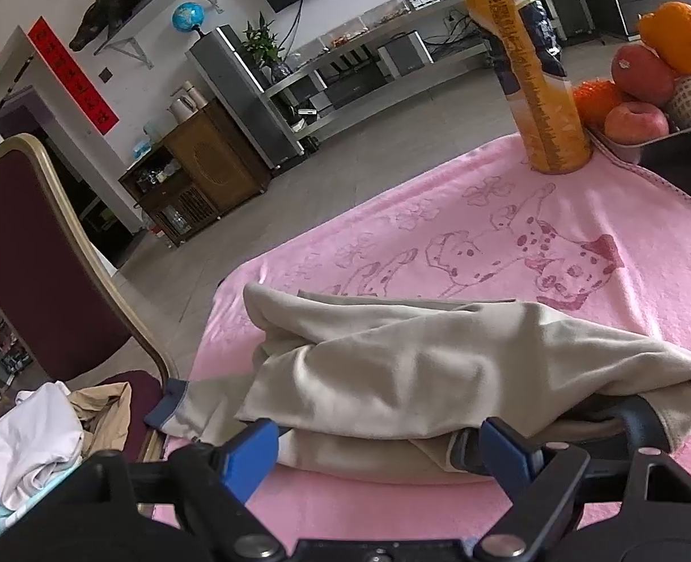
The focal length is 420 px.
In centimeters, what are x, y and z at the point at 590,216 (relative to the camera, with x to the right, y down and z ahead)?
(26.5, -7.6, 40.2)

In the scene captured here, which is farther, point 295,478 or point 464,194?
point 464,194

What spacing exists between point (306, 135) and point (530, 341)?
231.3cm

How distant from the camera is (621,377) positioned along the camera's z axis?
184mm

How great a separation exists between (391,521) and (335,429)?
0.09 m

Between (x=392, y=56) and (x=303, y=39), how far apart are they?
1.719 feet

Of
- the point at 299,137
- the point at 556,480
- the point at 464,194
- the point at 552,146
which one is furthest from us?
the point at 299,137

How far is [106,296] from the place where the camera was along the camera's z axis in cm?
60.9

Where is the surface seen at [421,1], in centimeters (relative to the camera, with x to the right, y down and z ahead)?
(38.1, -158.2, 197.1)

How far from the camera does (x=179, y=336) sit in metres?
1.76

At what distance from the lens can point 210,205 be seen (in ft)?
8.12

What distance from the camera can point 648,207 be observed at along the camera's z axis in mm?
361

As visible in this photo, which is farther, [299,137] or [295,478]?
[299,137]

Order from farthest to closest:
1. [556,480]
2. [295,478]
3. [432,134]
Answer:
[432,134], [295,478], [556,480]

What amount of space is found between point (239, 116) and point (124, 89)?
90.9 centimetres

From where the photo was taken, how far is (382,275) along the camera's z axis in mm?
530

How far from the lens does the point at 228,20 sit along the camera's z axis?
207.8 centimetres

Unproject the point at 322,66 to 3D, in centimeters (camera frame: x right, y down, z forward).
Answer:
(-14.7, -119.2, 212.4)

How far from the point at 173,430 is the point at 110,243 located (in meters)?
3.86

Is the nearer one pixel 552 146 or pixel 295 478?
pixel 295 478

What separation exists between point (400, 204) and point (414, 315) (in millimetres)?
292

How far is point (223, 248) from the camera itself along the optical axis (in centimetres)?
220.0

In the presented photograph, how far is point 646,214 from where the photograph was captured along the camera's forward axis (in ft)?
1.17
